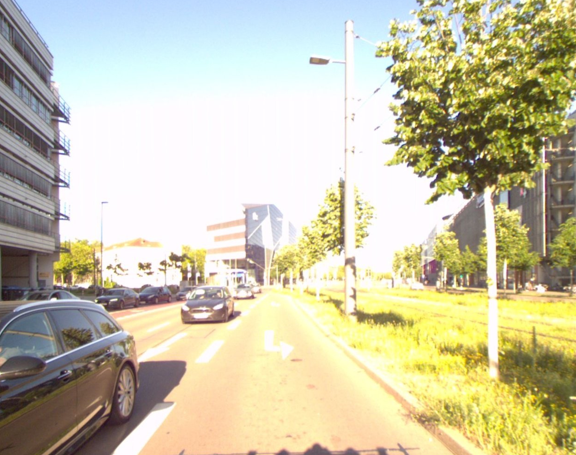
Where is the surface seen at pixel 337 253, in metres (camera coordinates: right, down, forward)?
(1.91, 1.10, 16.95)

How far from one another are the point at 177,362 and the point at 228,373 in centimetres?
180

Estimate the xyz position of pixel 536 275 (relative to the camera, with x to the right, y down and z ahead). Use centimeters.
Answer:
(3559, 722, 6222)

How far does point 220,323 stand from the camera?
15946mm

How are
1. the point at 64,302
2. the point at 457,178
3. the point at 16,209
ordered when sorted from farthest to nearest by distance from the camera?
the point at 16,209, the point at 64,302, the point at 457,178

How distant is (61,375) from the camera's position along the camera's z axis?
132 inches

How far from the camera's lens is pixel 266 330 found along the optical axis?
1394 cm

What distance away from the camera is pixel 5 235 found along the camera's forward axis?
2816cm

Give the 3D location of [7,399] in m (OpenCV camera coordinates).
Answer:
(-1.90, 1.15, 2.62)

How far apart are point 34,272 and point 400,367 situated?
35279 mm

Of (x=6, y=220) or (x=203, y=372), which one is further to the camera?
(x=6, y=220)

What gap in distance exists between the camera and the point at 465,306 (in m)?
25.1

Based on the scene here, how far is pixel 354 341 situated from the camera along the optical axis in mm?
9513

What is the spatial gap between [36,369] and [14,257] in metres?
42.4

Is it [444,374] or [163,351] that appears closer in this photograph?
[444,374]

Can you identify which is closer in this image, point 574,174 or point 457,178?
point 457,178

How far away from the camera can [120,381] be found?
4.43 meters

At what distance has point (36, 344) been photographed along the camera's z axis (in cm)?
328

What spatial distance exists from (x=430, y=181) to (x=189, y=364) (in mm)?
5763

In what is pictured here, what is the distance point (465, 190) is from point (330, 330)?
7163 mm

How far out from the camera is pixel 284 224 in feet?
241

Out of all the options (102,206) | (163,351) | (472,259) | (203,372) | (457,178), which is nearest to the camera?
(457,178)

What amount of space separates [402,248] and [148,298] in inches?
1561
